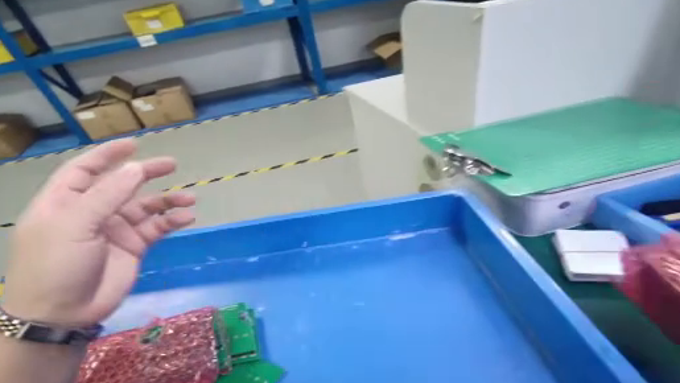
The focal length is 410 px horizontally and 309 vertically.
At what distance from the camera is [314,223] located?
0.52 m

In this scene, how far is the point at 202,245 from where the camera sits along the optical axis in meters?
0.52

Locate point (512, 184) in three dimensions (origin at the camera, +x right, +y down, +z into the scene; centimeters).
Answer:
(18.4, -0.7, 46.5)

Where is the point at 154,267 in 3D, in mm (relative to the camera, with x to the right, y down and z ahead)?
(-249, 135, 521)

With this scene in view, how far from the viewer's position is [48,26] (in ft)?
9.68

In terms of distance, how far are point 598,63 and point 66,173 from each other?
2.177ft

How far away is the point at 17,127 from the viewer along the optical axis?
296.0cm

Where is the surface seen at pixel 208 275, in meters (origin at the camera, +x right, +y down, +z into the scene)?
(-0.175, 0.148, 0.520)

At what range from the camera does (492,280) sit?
17.76 inches

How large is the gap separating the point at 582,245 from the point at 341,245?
0.27 meters

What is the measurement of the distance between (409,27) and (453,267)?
493 millimetres

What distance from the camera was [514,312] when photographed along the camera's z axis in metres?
0.41

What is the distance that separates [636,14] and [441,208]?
0.40m

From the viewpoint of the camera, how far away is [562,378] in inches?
13.17

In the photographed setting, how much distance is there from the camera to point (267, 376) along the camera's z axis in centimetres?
36.2

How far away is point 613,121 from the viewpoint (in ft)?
1.95
